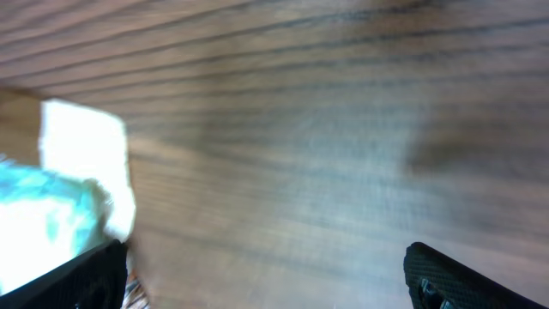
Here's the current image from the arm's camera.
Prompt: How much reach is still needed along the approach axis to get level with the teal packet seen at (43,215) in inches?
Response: ~2.1in

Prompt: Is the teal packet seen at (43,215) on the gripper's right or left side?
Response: left

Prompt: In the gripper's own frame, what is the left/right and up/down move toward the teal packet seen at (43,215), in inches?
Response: left: 5.0in, down: 1.0in

